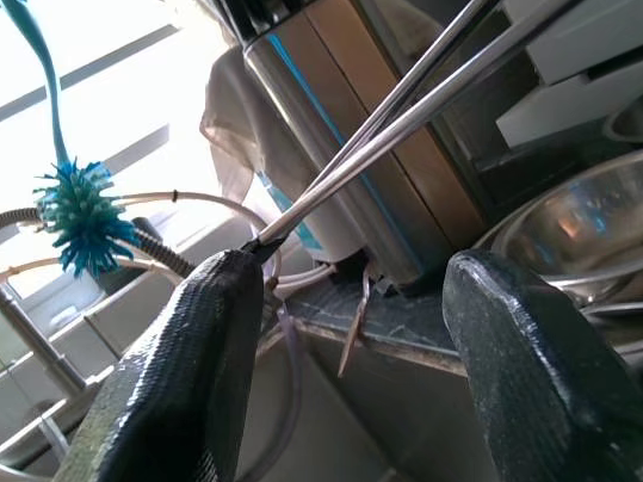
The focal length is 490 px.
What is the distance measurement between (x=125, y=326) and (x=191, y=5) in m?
0.343

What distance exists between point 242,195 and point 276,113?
184 mm

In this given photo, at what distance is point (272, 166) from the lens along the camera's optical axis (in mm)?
453

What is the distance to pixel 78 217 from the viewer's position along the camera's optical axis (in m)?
0.352

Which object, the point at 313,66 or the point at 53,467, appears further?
the point at 53,467

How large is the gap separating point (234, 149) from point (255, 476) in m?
0.340

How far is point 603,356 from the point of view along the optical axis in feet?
0.204

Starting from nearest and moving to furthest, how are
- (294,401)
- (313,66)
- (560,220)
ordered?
(560,220), (313,66), (294,401)

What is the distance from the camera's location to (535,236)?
26.7cm

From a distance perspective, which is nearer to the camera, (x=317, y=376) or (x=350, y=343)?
(x=350, y=343)

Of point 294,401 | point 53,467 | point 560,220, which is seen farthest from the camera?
point 294,401

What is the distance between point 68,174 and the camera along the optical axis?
37.0cm

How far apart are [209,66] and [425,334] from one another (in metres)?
0.325

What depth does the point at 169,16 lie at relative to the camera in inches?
21.71

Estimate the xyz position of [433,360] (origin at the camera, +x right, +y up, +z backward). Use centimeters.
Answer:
(7.0, -7.5, -29.9)

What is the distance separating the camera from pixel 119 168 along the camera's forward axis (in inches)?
22.04

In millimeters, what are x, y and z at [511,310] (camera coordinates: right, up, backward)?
(28, -10, -72)

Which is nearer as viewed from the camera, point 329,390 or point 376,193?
point 376,193

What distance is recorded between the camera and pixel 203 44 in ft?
1.737

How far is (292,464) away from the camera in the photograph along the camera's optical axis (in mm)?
519

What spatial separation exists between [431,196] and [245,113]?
0.646 ft

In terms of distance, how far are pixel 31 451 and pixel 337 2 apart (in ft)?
1.540

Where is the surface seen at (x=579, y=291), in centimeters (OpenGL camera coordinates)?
(11.1, -2.2, -20.5)
